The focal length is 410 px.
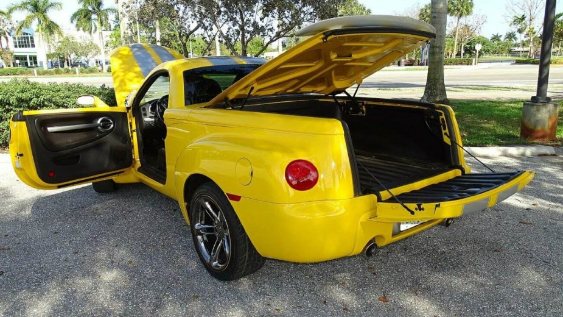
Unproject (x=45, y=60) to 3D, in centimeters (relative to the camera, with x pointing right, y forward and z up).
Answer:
(-3472, 5972, 1436)

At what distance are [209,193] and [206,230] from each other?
41 cm

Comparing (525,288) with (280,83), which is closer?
(525,288)

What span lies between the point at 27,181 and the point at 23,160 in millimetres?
245

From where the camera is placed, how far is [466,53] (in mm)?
76188

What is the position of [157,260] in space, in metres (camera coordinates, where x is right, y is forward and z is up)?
(-1.05, 3.44, -0.86)

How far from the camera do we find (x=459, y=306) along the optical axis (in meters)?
2.69

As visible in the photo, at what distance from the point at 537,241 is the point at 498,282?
0.94 meters

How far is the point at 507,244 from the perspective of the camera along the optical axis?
355 cm

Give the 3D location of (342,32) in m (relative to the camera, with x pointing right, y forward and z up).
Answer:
(0.37, 2.45, 0.76)

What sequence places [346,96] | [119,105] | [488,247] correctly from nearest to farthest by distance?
[488,247] → [346,96] → [119,105]

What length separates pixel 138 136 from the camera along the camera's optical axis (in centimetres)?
445

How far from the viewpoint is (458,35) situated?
69.4m

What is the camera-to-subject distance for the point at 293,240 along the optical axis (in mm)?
2426

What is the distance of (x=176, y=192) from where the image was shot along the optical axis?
359 centimetres

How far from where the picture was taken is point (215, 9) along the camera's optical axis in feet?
37.6

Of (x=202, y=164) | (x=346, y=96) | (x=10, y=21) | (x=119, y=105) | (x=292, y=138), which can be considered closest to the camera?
(x=292, y=138)

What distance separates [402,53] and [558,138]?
555 cm

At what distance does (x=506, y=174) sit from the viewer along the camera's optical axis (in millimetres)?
3143

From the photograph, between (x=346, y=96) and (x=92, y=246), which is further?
(x=346, y=96)

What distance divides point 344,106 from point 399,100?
0.68m

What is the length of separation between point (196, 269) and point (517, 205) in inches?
139

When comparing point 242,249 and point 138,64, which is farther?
point 138,64
